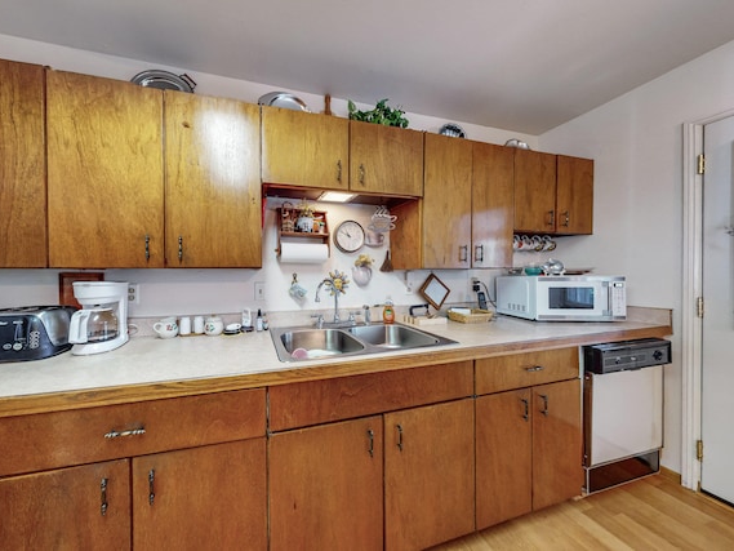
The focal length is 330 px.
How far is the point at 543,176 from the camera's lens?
2216 millimetres

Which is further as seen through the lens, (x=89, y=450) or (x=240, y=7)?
(x=240, y=7)

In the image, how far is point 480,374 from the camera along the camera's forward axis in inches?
59.4

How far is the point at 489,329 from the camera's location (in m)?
1.87

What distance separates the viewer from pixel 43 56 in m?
1.70

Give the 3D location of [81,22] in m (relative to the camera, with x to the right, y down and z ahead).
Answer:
(-1.28, -1.14, 1.57)

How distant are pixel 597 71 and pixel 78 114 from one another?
2606 mm

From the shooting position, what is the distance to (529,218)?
2.21m

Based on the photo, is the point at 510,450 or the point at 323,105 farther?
the point at 323,105

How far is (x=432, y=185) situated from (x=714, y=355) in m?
1.79

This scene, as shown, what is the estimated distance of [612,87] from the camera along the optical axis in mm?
2030

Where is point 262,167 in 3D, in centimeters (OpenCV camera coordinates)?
(-50, -53, 164)

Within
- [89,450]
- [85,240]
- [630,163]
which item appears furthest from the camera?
[630,163]

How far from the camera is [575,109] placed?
7.52 feet

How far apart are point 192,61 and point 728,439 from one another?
3.48 m

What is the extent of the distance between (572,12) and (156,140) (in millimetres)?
1908

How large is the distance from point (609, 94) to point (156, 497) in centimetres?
315

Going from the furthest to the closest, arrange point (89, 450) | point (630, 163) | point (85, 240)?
point (630, 163) → point (85, 240) → point (89, 450)

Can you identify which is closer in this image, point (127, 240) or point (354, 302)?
point (127, 240)

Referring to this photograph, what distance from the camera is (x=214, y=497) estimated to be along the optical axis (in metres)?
1.18

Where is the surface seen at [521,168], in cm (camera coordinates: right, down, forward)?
(104, -71, 217)

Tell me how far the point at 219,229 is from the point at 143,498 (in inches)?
41.7

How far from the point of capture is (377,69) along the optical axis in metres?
1.86
